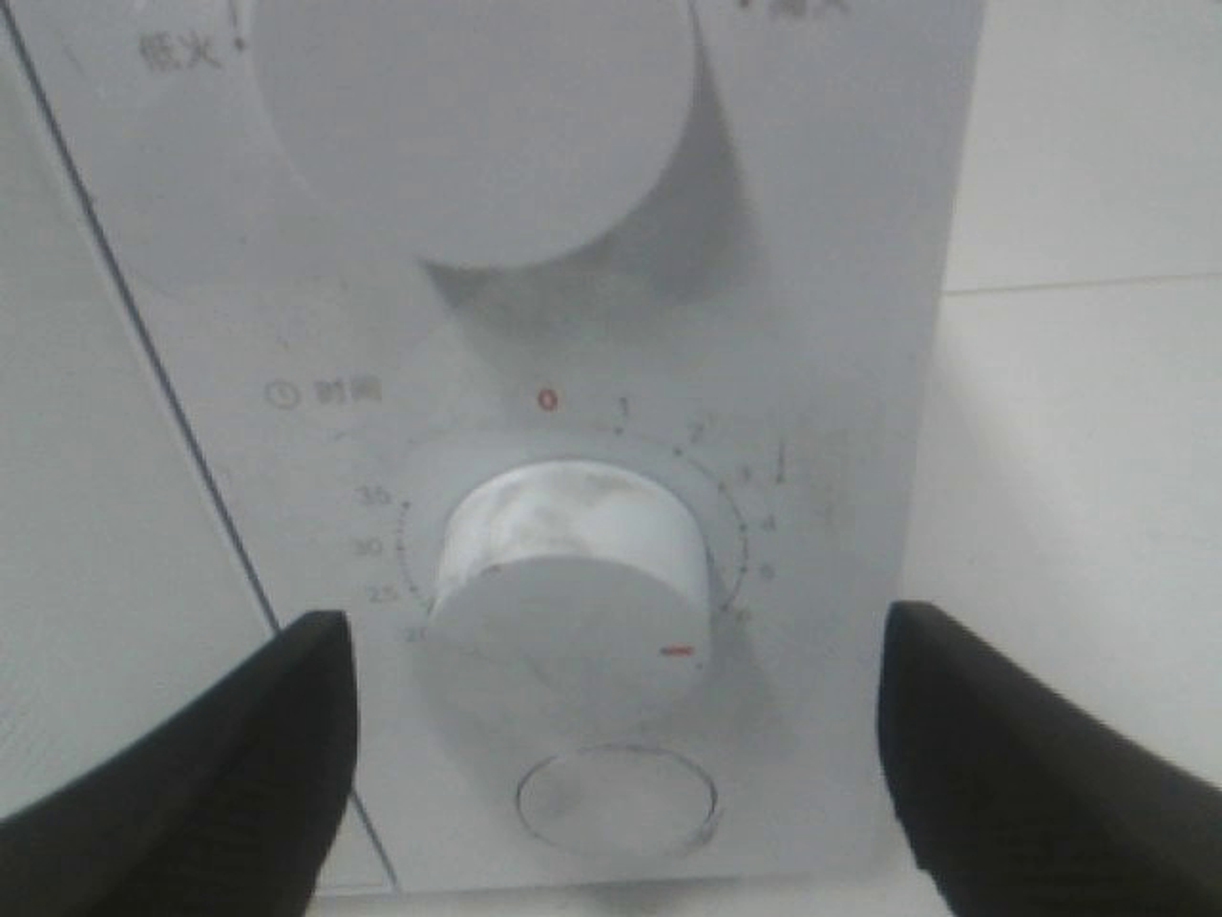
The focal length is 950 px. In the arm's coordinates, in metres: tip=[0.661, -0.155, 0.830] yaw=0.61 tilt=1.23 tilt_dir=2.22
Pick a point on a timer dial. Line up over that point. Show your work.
Timer dial: pixel (575, 602)
Spot straight below the gripper: (613, 671)
Error right in the image ≈ -0.003 m
Error up in the image ≈ 0.002 m
Image right, in the arm's axes = (cos(yaw), sin(yaw)) = (cos(0.61), sin(0.61)) = (0.820, 0.573)
Image up, in the arm's axes = (-sin(yaw), cos(yaw)) = (-0.573, 0.820)
Move = error right × image right + error up × image up = -0.003 × (0.820, 0.573) + 0.002 × (-0.573, 0.820) = (-0.004, 0.000) m
Goal = tip + move = (0.661, -0.155) + (-0.004, 0.000) = (0.657, -0.155) m
Distance to move = √((-0.004)² + 0.000²) = 0.004 m
Lined up before the move (within 0.02 m)? 0.004 < 0.02, so yes
